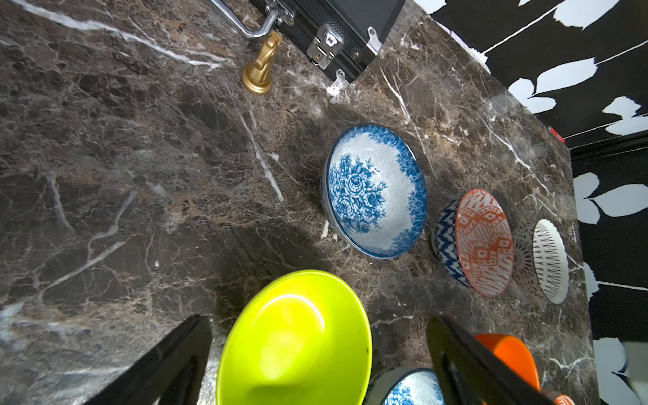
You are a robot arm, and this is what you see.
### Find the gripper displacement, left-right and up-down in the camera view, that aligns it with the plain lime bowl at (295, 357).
Left by 1.9 cm and down by 11.3 cm.

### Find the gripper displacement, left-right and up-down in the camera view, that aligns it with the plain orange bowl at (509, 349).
Right by 22.6 cm and down by 18.3 cm.

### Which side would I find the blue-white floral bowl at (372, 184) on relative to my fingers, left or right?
Right.

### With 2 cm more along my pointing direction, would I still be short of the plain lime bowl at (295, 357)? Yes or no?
Yes.

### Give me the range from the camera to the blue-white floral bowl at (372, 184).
25.3 cm.

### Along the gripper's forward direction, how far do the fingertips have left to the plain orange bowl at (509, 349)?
9.9 cm.

